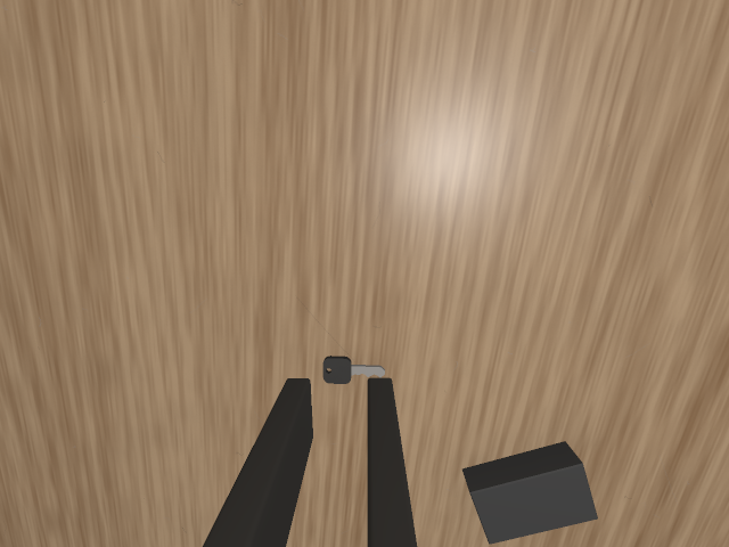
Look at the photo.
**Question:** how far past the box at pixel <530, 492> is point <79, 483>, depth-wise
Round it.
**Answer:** 4cm.

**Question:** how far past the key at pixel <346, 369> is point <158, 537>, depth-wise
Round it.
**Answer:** 5cm.

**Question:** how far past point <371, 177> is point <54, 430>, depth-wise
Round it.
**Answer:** 5cm.

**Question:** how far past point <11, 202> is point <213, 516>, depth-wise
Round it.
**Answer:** 5cm.

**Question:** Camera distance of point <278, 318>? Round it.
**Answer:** 20cm.

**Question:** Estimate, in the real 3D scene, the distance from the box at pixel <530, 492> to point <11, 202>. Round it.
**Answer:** 39cm.

